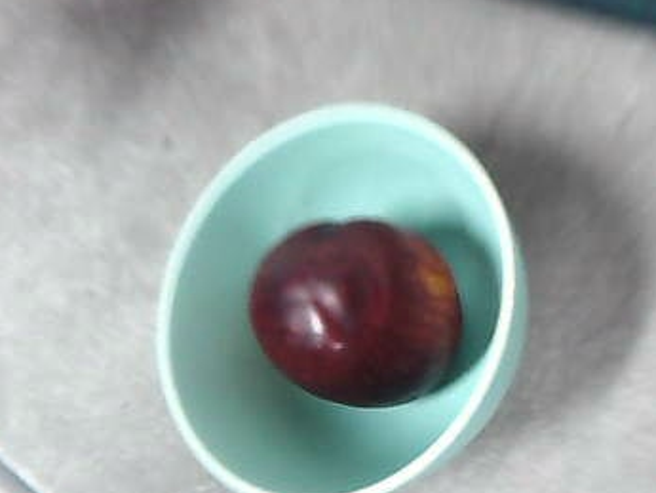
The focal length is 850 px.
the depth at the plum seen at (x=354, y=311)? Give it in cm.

It's about 24.2 cm away.

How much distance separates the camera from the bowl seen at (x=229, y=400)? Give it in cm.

The depth is 27.8 cm.

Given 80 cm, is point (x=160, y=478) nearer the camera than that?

yes

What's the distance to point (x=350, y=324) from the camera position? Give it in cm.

Roughly 24.2 cm from the viewpoint.

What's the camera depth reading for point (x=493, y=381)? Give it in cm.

Somewhere near 23.3 cm.

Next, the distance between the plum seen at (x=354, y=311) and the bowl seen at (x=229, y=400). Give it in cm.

Estimated: 6.2 cm.

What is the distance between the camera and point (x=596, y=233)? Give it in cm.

Maybe 26.9 cm.

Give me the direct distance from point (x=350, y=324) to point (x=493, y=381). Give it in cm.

The distance is about 4.3 cm.

